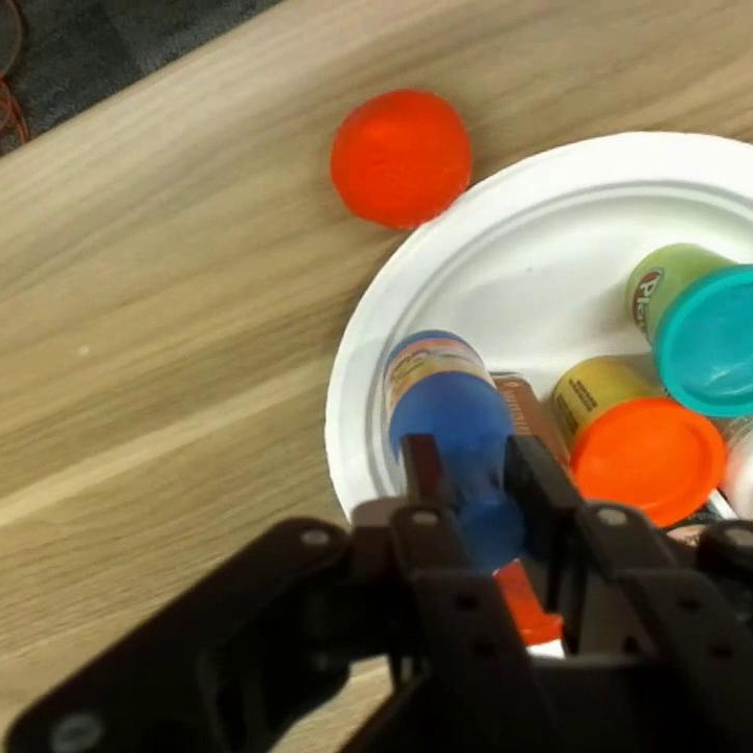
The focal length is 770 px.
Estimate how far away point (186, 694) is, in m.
0.09
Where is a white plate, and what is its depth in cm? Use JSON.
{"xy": [506, 273], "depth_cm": 29.1}
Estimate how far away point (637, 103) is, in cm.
26.5
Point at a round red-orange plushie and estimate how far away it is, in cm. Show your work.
Location: (400, 144)
Edge pixels: (338, 190), (463, 127)
Size in pixels = sqrt((463 - 338)^2 + (190 - 127)^2) = 140 px
Actual size ≈ 4.4 cm
Distance from the camera = focal length * actual size / size in pixels = 770 * 4.4 / 140 = 24.2 cm
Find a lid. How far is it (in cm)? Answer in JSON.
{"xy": [744, 325], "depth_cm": 24.9}
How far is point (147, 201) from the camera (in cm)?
28.2
